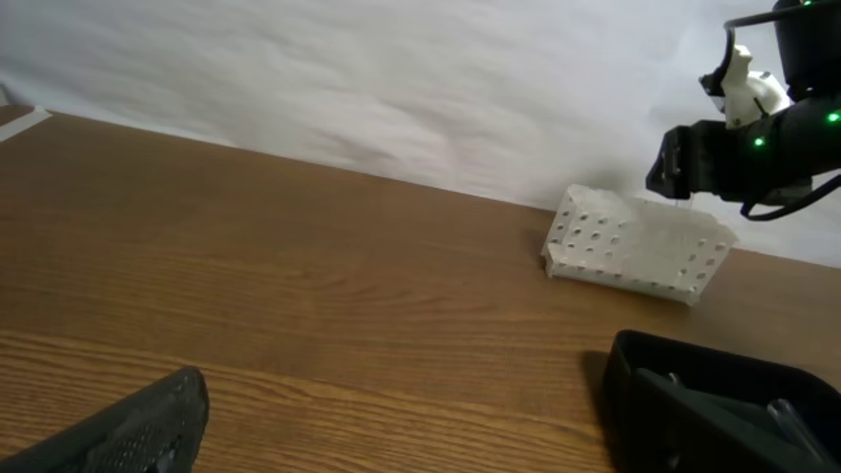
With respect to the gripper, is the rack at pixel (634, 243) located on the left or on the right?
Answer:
right
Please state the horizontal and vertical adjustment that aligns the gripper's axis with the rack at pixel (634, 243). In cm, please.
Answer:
right 21.9 and down 13.8
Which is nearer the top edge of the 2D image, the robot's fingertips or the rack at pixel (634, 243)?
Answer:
the rack at pixel (634, 243)
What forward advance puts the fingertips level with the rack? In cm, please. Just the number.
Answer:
35.2
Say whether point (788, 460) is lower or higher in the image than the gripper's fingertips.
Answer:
lower
